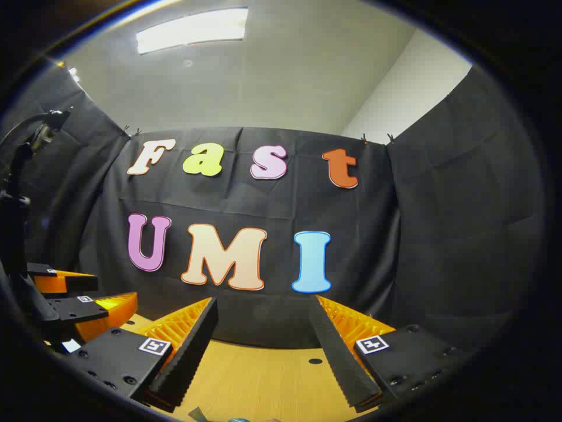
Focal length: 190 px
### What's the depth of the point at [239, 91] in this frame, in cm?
around 186.3 centimetres

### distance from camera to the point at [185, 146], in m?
around 1.000 metres

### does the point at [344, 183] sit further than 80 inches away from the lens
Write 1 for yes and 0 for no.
0

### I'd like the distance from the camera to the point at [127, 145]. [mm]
around 957 millimetres

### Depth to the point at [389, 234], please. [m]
around 0.884 metres

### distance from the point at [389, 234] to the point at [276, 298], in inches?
around 26.8 inches

